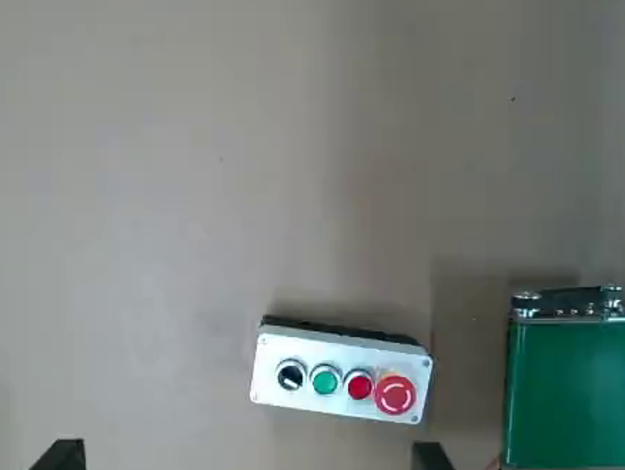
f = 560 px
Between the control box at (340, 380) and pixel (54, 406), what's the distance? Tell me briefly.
Estimated: 0.321 m.
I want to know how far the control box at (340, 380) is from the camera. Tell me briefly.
Maybe 0.523 m.
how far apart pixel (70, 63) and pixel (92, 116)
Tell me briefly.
Approximately 0.054 m.
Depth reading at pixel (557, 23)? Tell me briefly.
Somewhere near 0.571 m.
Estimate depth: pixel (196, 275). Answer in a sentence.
Pixel (196, 275) sits about 0.577 m away.
